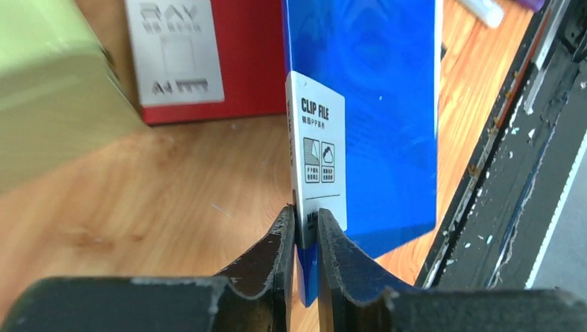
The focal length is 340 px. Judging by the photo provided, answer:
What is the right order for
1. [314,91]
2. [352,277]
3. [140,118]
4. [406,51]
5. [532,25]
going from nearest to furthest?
[352,277]
[314,91]
[406,51]
[140,118]
[532,25]

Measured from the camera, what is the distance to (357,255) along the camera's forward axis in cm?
9.2

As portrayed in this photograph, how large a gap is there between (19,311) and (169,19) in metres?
0.258

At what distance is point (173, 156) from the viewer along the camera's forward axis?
0.279 metres

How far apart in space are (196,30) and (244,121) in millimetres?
80

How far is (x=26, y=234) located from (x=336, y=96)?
0.242 meters

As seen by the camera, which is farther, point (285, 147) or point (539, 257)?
point (539, 257)

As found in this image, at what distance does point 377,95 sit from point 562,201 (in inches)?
15.14

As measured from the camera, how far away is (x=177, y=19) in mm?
255

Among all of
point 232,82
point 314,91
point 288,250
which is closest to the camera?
point 288,250

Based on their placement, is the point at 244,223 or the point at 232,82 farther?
the point at 244,223

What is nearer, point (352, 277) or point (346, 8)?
point (352, 277)

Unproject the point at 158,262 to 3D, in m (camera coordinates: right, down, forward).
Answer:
(-0.107, 0.077, 0.274)

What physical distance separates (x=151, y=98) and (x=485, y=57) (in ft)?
1.164

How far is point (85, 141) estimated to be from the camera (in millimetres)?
218

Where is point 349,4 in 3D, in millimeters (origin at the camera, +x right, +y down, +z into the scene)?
(27, -78, 164)

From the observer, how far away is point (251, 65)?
271 millimetres

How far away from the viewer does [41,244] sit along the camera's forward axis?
25.1 centimetres

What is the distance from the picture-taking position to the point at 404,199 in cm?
19.8

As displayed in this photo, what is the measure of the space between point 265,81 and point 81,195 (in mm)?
163

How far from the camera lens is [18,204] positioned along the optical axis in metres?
0.248

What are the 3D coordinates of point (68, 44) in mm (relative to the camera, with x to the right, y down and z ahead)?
(-66, -36, 103)

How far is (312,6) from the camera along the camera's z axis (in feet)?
0.499
